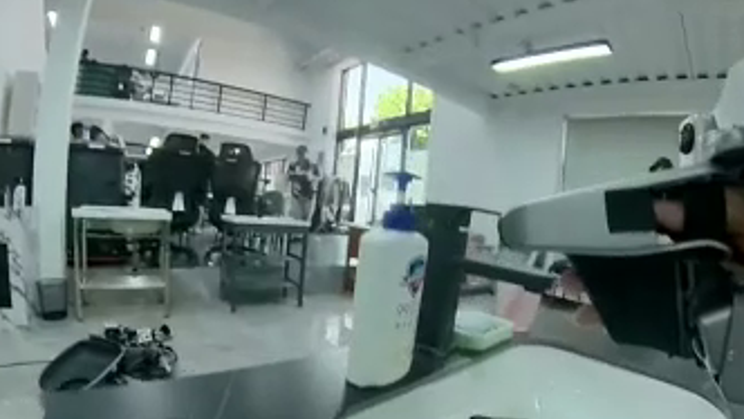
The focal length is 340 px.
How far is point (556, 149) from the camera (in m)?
4.660
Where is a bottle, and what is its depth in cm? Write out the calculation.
Position in the image: (395, 249)
Edges: (358, 276), (422, 285)
Size in the image = √((422 - 358)² + (285 - 276)²) = 65 px
Physical size ≈ 6.5 cm
Distance from the camera = focal length × physical size / size in the image = 340 × 6.5 / 65 = 34.0 cm
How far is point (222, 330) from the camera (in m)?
2.596
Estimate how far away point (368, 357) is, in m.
0.342
